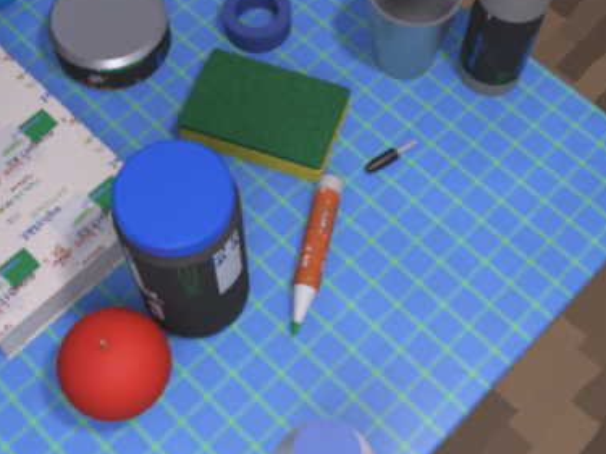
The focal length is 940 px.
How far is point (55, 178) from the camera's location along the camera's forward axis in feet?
1.999

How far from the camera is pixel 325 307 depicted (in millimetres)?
609

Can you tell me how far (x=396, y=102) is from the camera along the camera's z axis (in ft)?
2.212

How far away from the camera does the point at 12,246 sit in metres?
0.589

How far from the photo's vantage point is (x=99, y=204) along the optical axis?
60.2cm

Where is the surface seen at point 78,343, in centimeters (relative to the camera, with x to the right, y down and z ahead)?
(-12.7, 6.5, 53.7)

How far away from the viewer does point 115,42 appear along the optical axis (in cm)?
65.1

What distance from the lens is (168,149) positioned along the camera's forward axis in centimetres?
49.2

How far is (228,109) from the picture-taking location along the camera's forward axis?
641mm

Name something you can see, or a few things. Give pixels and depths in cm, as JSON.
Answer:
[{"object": "bottle", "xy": [509, 7], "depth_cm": 58.5}, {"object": "can", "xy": [109, 31], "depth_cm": 65.5}, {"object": "jar", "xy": [183, 236], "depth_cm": 47.1}]

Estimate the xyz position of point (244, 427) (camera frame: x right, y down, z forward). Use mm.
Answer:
(-35, 121, 577)
